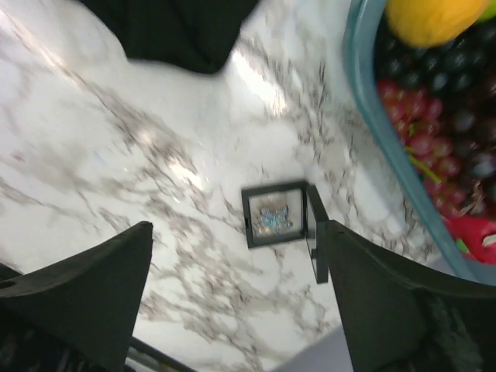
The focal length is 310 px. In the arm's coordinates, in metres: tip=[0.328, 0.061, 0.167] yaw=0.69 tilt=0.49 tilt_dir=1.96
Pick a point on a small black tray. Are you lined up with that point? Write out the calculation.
Small black tray: pixel (246, 220)
Spot straight below the gripper: (217, 146)
Error right in the picture ≈ 0.026 m
Error up in the picture ≈ -0.080 m
Picture right, in the arm's axes = (cos(yaw), sin(yaw)) = (cos(0.69), sin(0.69)) = (0.771, 0.637)
Picture up, in the arm's axes = (-sin(yaw), cos(yaw)) = (-0.637, 0.771)
Move = error right × picture right + error up × picture up = 0.026 × (0.771, 0.637) + (-0.080) × (-0.637, 0.771) = (0.071, -0.045) m
Goal = tip + move = (0.328, 0.061) + (0.071, -0.045) = (0.399, 0.016) m
Length of the move = √(0.071² + (-0.045)²) = 0.084 m
Lined up (within 0.02 m)? 0.084 ≥ 0.02, so no
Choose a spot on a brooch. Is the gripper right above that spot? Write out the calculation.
Brooch: pixel (273, 218)
Spot straight below the gripper: (217, 146)
Error right in the picture ≈ 0.055 m
Error up in the picture ≈ -0.082 m
Picture right, in the arm's axes = (cos(yaw), sin(yaw)) = (cos(0.69), sin(0.69)) = (0.771, 0.637)
Picture up, in the arm's axes = (-sin(yaw), cos(yaw)) = (-0.637, 0.771)
Move = error right × picture right + error up × picture up = 0.055 × (0.771, 0.637) + (-0.082) × (-0.637, 0.771) = (0.095, -0.028) m
Goal = tip + move = (0.328, 0.061) + (0.095, -0.028) = (0.423, 0.033) m
Length of the move = √(0.095² + (-0.028)²) = 0.099 m
Lined up (within 0.02 m)? 0.099 ≥ 0.02, so no
